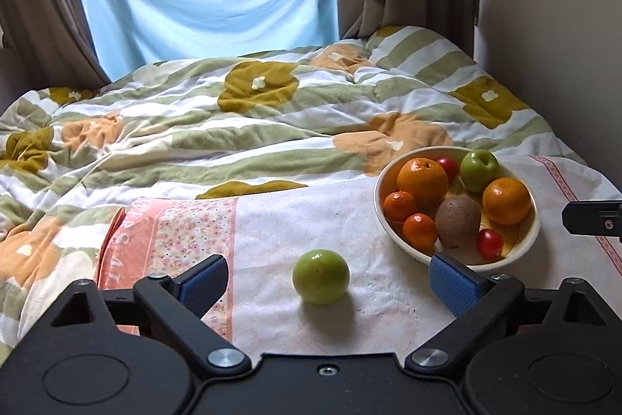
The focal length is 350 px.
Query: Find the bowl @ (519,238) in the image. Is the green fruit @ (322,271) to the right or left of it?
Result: left
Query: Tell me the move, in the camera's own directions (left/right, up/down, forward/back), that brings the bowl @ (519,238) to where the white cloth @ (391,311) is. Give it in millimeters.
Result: left 157, then down 61, then back 32
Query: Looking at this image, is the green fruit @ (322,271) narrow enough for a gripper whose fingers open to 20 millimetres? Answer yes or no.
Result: No
